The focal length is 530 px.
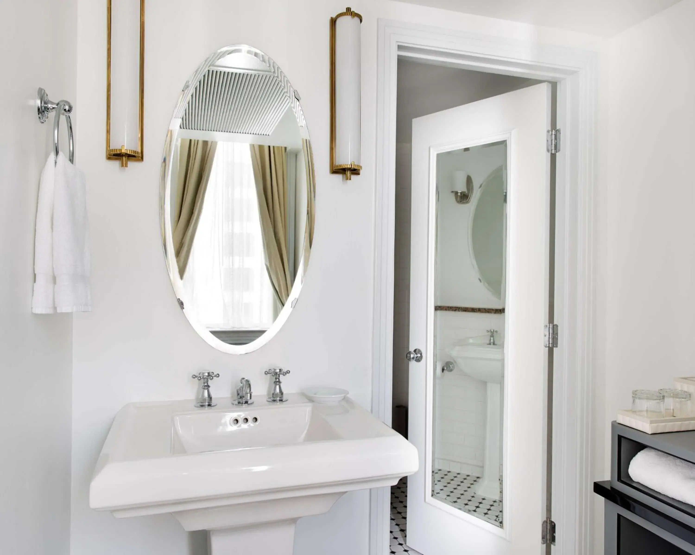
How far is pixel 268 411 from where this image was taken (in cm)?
165

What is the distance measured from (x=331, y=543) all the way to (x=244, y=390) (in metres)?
0.66

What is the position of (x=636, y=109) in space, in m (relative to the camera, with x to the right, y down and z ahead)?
(1.14, -0.67, 2.12)

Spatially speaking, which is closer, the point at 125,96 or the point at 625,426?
the point at 625,426

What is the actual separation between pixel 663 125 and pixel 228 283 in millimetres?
1700

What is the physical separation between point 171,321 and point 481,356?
4.53 feet

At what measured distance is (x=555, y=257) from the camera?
225 centimetres

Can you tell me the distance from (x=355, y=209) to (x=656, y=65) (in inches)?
50.7

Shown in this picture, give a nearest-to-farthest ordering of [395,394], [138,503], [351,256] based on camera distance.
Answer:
[138,503] < [351,256] < [395,394]

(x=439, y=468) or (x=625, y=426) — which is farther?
(x=439, y=468)

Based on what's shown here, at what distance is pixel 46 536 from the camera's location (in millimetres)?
1313

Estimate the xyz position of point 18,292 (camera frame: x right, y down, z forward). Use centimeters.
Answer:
(-68, 3, 111)

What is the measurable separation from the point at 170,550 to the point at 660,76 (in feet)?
7.86

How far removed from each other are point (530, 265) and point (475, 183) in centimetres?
45

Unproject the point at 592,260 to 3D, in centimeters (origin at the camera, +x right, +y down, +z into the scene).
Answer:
(101, -7, 221)

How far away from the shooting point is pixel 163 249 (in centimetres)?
170

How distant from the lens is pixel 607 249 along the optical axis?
2240 millimetres

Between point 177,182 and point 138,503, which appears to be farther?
point 177,182

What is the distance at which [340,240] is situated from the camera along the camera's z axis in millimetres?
1893

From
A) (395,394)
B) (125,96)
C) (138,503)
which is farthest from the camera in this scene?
(395,394)

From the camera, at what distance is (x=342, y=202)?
1.89 m

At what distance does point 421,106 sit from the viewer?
3436 millimetres

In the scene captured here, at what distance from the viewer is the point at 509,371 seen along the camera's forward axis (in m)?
2.32
